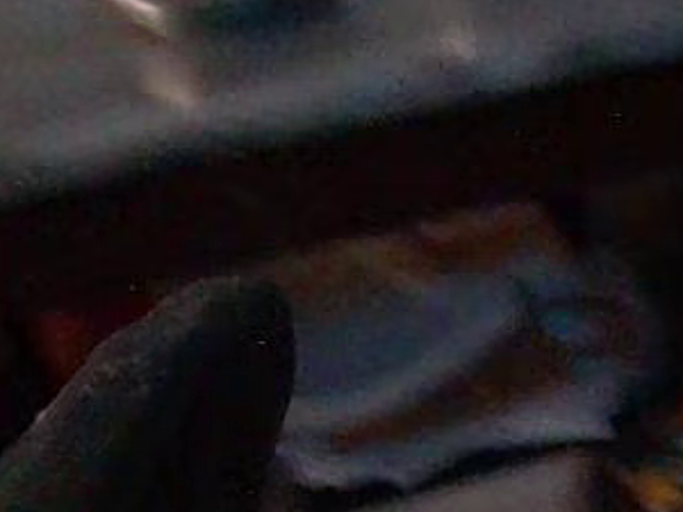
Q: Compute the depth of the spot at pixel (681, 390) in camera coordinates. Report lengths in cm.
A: 86.8 centimetres
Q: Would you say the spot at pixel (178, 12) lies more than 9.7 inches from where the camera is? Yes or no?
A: yes
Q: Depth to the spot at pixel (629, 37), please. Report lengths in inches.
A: 15.9 inches
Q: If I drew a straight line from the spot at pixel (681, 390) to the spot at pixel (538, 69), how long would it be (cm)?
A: 56.7 centimetres
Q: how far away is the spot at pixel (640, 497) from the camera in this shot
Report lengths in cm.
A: 95.5 centimetres
